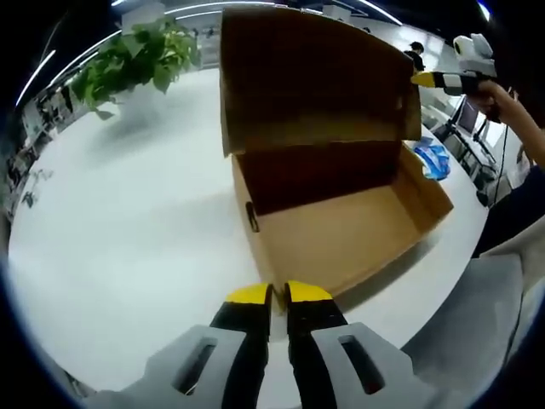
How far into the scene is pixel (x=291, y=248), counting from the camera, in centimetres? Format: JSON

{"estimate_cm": 21.6}

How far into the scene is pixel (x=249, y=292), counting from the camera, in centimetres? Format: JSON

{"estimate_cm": 9.5}

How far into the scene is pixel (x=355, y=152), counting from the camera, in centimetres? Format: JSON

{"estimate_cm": 24.0}

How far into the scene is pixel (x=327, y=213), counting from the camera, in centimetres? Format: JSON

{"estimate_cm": 25.1}

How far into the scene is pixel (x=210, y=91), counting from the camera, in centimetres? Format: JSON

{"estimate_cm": 49.8}

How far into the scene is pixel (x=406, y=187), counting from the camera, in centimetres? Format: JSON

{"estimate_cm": 27.0}

